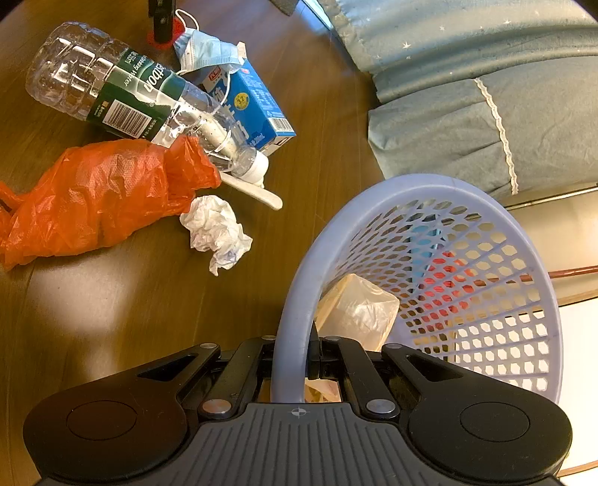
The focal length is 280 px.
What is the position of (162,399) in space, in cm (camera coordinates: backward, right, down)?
(-6.4, -2.4, 3.0)

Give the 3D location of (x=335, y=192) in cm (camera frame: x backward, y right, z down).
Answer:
(-42.2, 12.5, -14.3)

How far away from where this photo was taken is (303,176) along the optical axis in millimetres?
363

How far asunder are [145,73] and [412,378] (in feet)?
0.775

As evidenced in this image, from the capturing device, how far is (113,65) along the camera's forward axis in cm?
13.6

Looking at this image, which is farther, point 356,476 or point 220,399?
point 220,399

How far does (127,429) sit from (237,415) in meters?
0.026

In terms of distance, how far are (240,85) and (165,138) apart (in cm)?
9.6

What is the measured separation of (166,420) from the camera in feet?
0.185

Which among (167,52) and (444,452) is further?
(167,52)

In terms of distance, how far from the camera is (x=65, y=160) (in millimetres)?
143

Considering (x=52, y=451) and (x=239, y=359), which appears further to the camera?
(x=239, y=359)

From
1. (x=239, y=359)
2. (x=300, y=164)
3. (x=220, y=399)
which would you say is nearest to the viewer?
(x=220, y=399)

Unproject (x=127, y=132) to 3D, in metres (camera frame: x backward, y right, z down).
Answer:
(-0.182, -0.102, -0.118)

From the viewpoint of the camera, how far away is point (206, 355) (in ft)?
0.299

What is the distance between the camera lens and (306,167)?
376 mm

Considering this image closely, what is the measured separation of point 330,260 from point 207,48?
0.248 meters

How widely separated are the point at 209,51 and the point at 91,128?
0.436ft

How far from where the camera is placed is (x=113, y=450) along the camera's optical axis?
44 mm

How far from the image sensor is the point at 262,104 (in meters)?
0.223

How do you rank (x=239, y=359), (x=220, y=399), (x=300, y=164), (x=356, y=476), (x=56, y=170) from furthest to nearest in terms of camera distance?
1. (x=300, y=164)
2. (x=56, y=170)
3. (x=239, y=359)
4. (x=220, y=399)
5. (x=356, y=476)

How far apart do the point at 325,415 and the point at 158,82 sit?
22.4cm

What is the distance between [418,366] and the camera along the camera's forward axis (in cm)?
8.1
